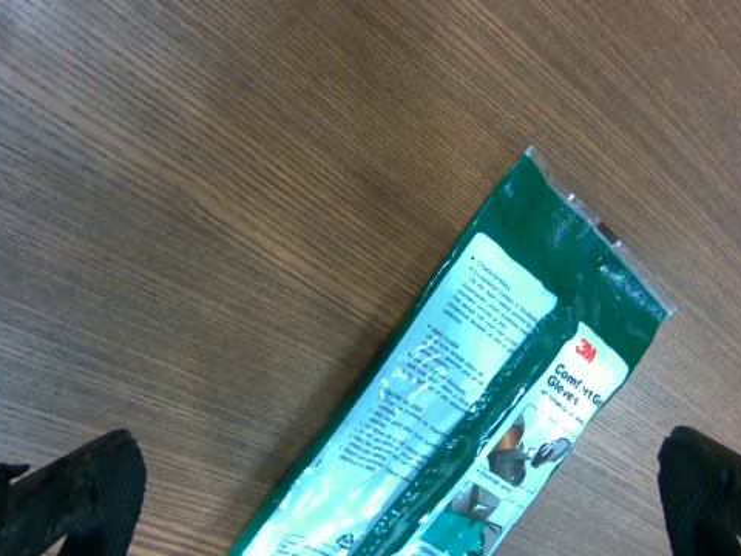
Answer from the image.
<question>Is the package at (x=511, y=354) less than 20 centimeters from where the fingers end? Write 1 for yes and 0 for no.</question>
<answer>1</answer>
